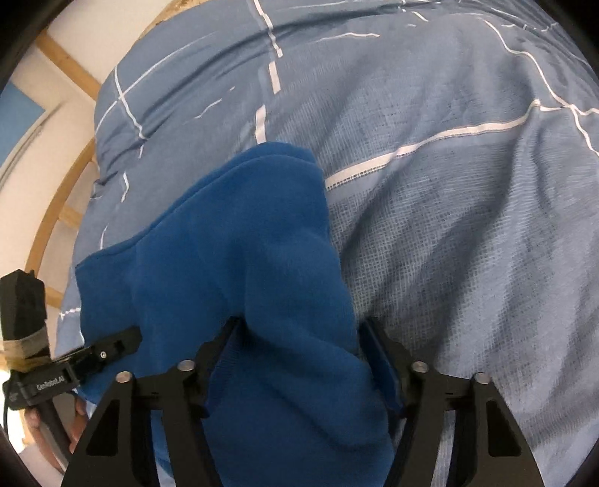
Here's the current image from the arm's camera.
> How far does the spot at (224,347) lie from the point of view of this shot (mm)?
Approx. 85 millimeters.
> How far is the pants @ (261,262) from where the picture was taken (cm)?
Approx. 9.4 centimeters.
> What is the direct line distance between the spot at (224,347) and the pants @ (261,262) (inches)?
Approx. 1.5 inches.
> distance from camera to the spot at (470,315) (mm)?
Approx. 76 millimeters.
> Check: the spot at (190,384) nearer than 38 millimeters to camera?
Nope.
